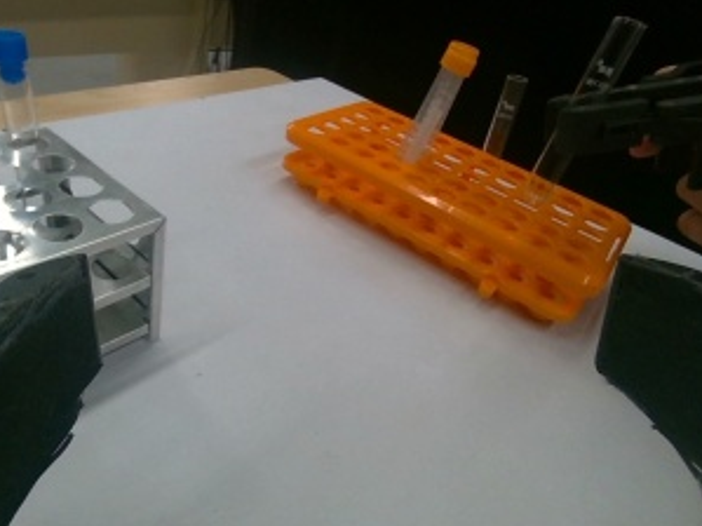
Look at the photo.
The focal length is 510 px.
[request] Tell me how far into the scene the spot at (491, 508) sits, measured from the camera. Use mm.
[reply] Close to 230 millimetres.
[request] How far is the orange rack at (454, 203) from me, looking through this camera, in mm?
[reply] The depth is 350 millimetres.
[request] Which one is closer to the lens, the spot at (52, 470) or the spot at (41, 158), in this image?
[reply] The spot at (52, 470).
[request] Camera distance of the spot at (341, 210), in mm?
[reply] The spot at (341, 210) sits about 403 millimetres away.
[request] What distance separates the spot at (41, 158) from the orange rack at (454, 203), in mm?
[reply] It's about 248 millimetres.
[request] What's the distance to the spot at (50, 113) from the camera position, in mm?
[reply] 453 millimetres.
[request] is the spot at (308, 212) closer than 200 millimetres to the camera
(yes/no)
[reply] no
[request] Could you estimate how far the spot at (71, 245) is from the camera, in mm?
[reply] I'd say 184 millimetres.
